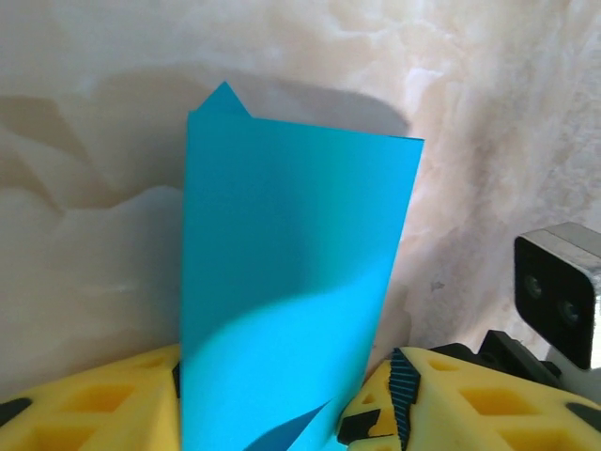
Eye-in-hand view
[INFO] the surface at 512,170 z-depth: 8 in
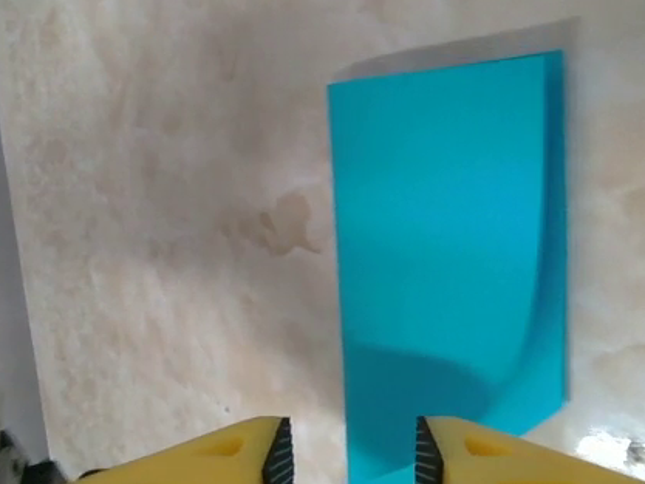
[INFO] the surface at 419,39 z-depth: 8 in
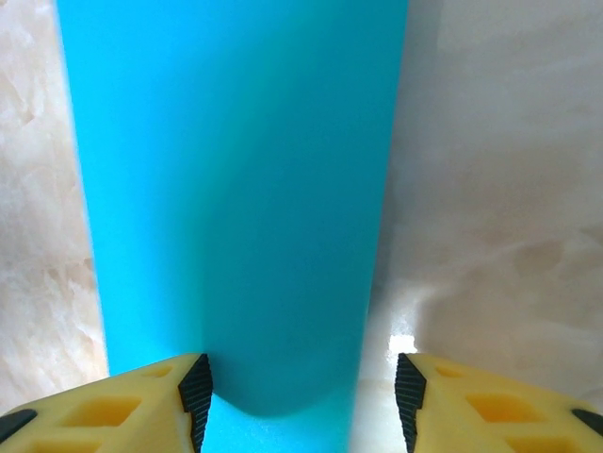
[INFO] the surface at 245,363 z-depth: 4 in
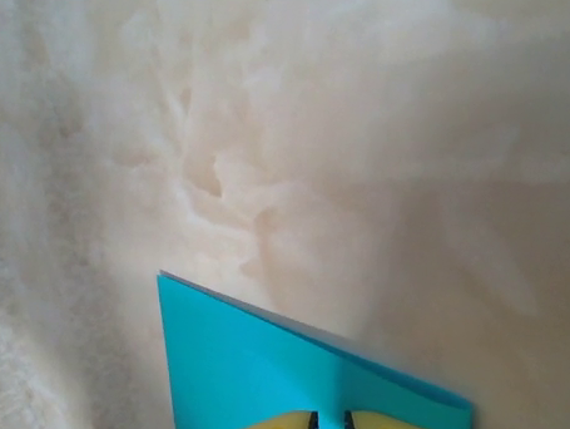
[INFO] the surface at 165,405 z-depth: 6 in
